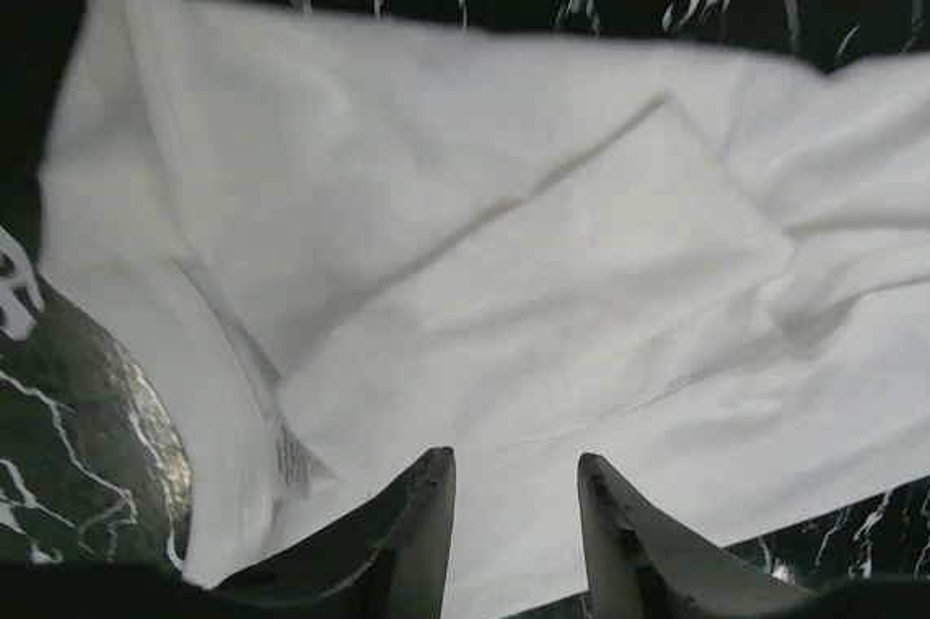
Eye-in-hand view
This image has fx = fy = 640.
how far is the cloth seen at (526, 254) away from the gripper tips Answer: about 4.0in
